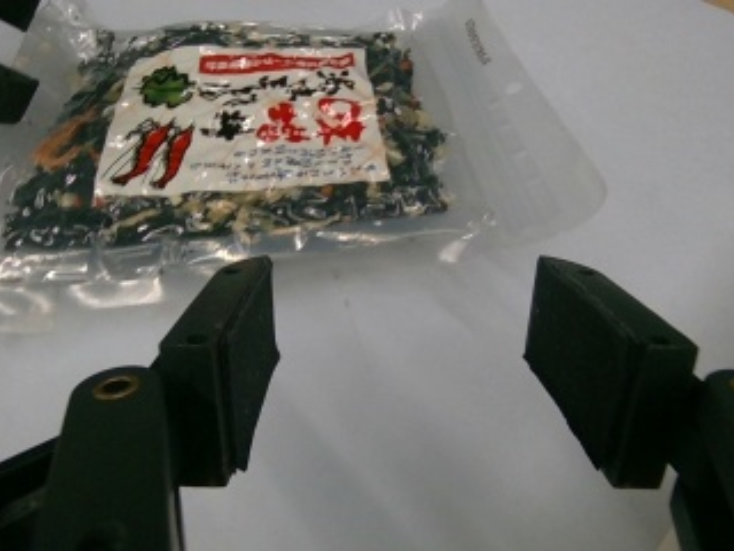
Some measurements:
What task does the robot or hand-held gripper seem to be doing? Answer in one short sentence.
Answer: It seems to be approaching a packet of food to pick it up.
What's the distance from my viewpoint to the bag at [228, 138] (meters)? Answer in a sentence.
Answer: It's about 0.213 metres away.
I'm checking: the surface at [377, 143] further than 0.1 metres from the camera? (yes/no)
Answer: Yes.
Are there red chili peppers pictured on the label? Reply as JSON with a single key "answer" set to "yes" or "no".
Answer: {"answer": "yes"}
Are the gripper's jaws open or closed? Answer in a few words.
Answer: Open, with nothing between them
